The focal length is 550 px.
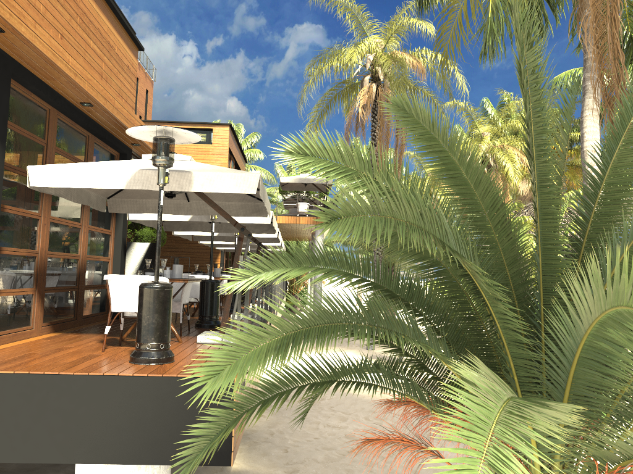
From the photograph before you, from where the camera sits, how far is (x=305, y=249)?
4.68 m

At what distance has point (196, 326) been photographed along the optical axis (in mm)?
8234

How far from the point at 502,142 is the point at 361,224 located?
19.6m

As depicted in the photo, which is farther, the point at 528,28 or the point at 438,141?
the point at 438,141

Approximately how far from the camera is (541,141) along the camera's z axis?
332 centimetres

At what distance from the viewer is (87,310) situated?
8293mm

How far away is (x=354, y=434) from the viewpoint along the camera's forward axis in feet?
31.2

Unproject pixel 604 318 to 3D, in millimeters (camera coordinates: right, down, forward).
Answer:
(1487, 477, 2832)

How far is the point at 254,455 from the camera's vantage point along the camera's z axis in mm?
7812

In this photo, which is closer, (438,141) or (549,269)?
(549,269)

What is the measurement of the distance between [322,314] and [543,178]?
1.65 metres

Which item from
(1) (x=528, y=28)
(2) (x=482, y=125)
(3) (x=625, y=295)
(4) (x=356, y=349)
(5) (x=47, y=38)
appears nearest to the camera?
(3) (x=625, y=295)

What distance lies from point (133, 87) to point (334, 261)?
670cm

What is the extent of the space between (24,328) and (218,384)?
14.3ft

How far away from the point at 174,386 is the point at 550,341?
286 cm

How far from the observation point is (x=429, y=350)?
12.1 ft

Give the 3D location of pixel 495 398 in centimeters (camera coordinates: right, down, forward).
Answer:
(87, 84, 267)

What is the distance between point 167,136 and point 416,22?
52.6ft

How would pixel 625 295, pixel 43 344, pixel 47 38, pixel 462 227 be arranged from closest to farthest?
pixel 625 295 → pixel 462 227 → pixel 47 38 → pixel 43 344

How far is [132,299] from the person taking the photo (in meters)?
5.61

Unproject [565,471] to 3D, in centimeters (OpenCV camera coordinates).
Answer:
(173, 170, 381)

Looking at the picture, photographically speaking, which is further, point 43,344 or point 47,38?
point 43,344

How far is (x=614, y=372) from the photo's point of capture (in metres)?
3.12
